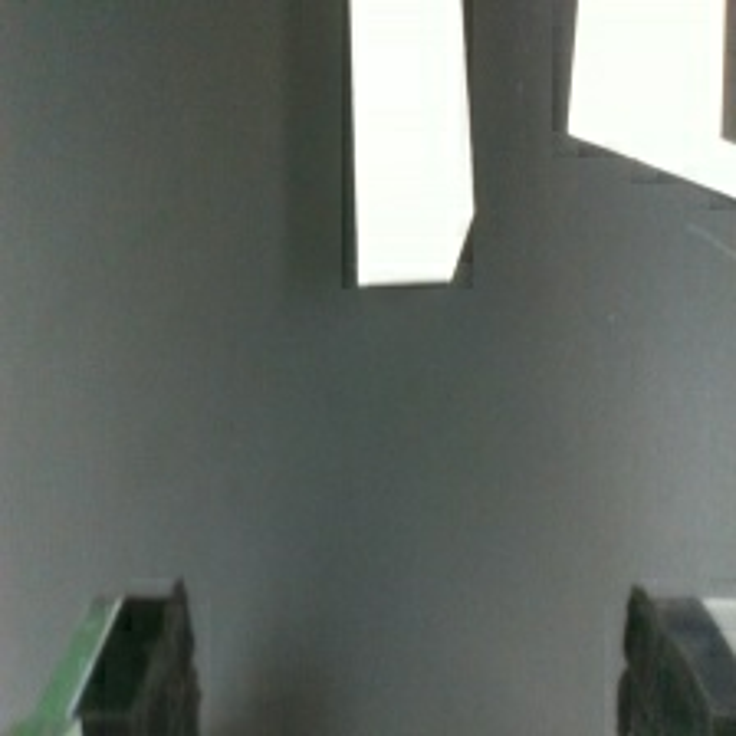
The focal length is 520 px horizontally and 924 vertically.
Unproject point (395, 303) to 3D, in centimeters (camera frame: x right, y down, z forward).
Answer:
(0.7, -1.0, 16.5)

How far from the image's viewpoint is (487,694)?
150 mm

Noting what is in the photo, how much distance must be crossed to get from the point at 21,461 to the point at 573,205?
177 mm

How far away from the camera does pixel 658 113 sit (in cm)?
17.9

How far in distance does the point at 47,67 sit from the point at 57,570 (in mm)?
91

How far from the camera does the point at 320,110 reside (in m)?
0.173

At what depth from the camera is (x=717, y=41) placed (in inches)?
7.22

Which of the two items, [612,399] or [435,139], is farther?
[612,399]

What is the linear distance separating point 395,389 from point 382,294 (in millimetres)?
18

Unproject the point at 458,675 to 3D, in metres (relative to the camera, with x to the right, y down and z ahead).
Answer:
(0.025, 0.051, 0.150)

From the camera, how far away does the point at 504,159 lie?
0.173 m

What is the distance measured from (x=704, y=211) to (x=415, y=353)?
103mm

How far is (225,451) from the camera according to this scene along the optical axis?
156 millimetres

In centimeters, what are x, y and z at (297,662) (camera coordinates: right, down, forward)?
(-2.2, 4.8, 14.9)

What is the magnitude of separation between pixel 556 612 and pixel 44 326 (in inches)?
6.38

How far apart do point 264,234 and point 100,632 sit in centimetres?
10.1

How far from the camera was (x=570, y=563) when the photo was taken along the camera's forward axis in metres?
0.157

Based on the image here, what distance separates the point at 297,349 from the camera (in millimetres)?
162

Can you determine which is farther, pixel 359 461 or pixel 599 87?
pixel 599 87

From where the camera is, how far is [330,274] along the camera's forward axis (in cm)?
16.6

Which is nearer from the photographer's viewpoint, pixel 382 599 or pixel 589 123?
pixel 382 599
